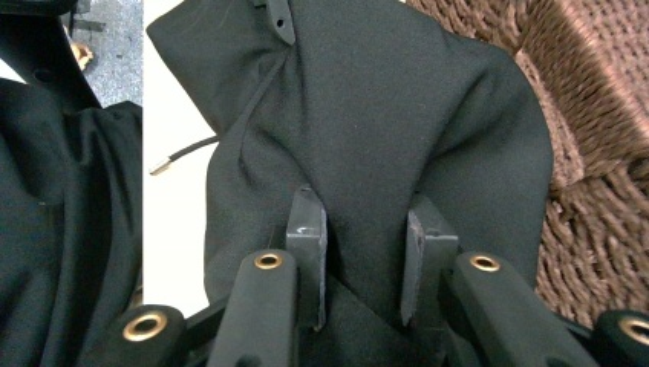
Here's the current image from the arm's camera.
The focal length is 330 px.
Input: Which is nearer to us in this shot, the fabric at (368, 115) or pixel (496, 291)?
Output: Pixel (496, 291).
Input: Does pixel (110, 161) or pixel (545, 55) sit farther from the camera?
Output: Pixel (110, 161).
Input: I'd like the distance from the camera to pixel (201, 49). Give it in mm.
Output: 177 millimeters.
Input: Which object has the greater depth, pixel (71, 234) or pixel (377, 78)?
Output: Pixel (71, 234).
